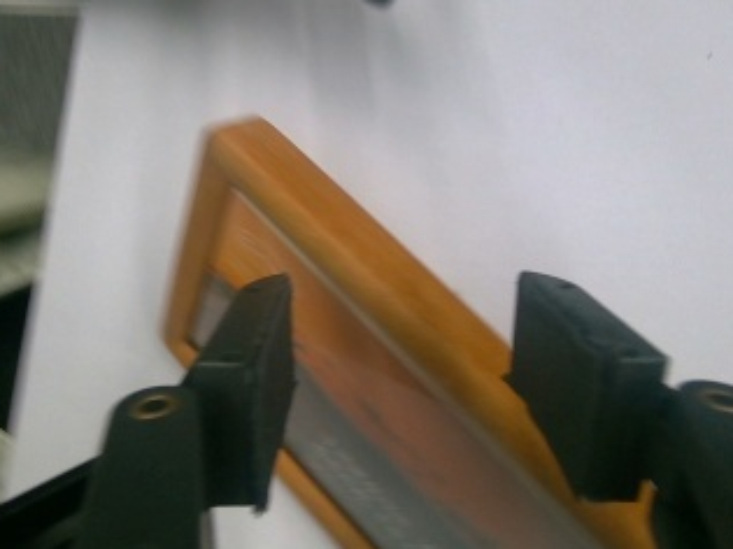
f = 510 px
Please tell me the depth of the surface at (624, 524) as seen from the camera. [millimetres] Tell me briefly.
The surface at (624, 524) sits 93 mm from the camera.
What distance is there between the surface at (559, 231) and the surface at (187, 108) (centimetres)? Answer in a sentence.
The direct distance between the surface at (559, 231) and the surface at (187, 108) works out to 22.0 cm.
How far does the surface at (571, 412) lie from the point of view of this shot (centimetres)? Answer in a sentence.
The camera sees the surface at (571, 412) at a depth of 8.0 cm.
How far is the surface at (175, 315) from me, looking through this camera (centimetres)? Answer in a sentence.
The distance between the lens and the surface at (175, 315) is 21.4 cm.
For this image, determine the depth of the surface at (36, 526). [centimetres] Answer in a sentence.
The surface at (36, 526) has a depth from the camera of 6.1 cm.
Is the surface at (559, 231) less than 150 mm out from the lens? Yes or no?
No
